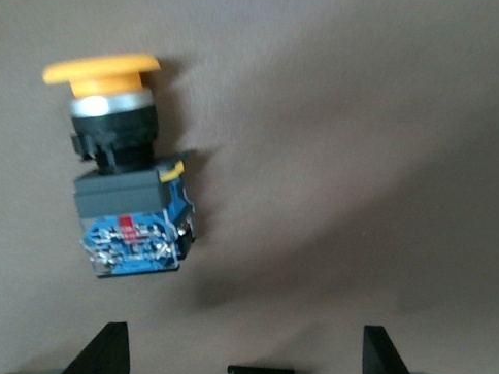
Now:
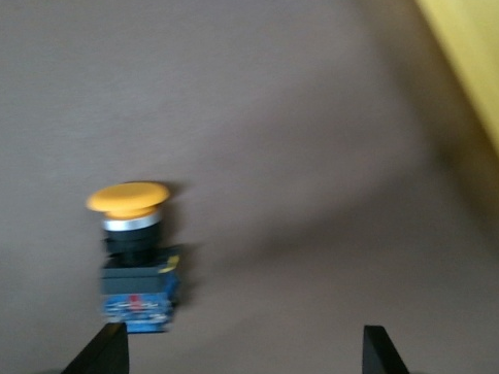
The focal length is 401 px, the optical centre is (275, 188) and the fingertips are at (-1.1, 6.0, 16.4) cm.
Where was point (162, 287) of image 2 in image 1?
[162, 203]
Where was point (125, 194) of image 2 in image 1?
[95, 61]
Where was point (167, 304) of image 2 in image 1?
[173, 229]
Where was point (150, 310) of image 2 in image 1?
[149, 239]
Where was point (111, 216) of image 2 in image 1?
[78, 94]
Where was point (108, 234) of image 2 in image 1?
[78, 124]
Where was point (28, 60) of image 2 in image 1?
out of view
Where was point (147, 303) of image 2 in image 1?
[145, 228]
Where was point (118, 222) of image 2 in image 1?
[88, 101]
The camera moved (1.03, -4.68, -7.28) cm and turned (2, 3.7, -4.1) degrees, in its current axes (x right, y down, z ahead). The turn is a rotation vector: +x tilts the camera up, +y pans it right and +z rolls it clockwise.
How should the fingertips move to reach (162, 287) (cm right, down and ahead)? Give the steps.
In image 1: (162, 203)
Lens distortion: small
Without the rotation = (162, 203) rotated by (-2, -3.7, 4.1) degrees = (132, 208)
Shift in y = 208 - 287 = -79 px
Pixels from centre = 208 - 188 = 20 px
Depth = (focal length · move down - pixels from centre · move ahead) / shift = (401 · (-4.68) - 20 · (-7.28)) / (-79) = (-1876.68 - (-145.6)) / (-79) = -1731.08 / (-79) = 21.9 cm
Right of the camera = (x - centre x) · depth / focal length = (162 - 275) · 21.9 / 401 = -6.2 cm
Down from the camera = (y - centre y) · depth / focal length = (287 - 188) · 21.9 / 401 = 5.4 cm
From the fingertips = (right, down, depth) - fingertips = (-6.2, 5.4, 21.9) - (-1.1, 6.0, 16.4) = (-5.1, -0.6, 5.5) cm
Between the fingers? no
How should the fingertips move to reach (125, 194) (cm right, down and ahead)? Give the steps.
In image 1: (95, 61)
Lens distortion: small
Without the rotation = (95, 61) rotated by (-2, -3.7, 4.1) degrees = (75, 59)
Shift in y = 59 - 194 = -135 px
Pixels from centre = 59 - 188 = -129 px
Depth = (focal length · move down - pixels from centre · move ahead) / shift = (401 · (-4.68) - (-129) · (-7.28)) / (-135) = (-1876.68 - 939.12) / (-135) = -2815.8 / (-135) = 20.9 cm
Right of the camera = (x - centre x) · depth / focal length = (125 - 275) · 20.9 / 401 = -7.8 cm
Down from the camera = (y - centre y) · depth / focal length = (194 - 188) · 20.9 / 401 = 0.3 cm
From the fingertips = (right, down, depth) - fingertips = (-7.8, 0.3, 20.9) - (-1.1, 6.0, 16.4) = (-6.7, -5.7, 4.5) cm
Between the fingers? no
